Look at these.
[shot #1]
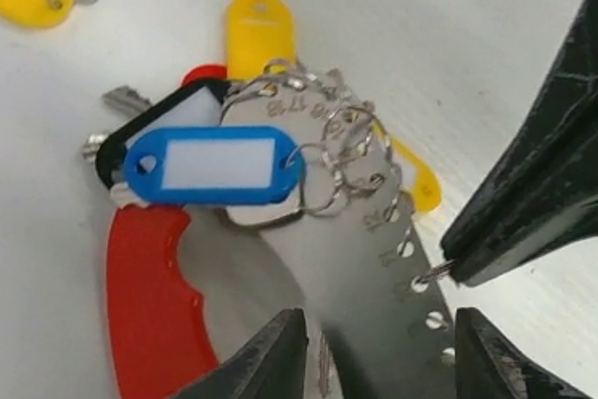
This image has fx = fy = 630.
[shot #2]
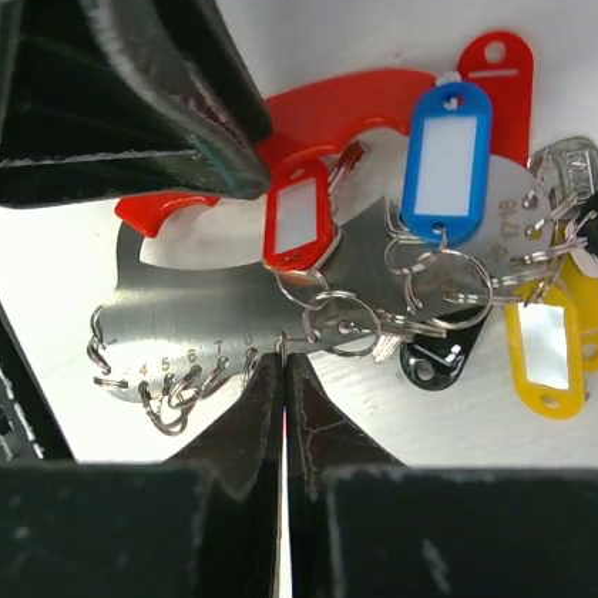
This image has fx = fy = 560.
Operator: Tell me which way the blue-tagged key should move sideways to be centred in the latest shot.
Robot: left
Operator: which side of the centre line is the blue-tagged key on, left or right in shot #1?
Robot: left
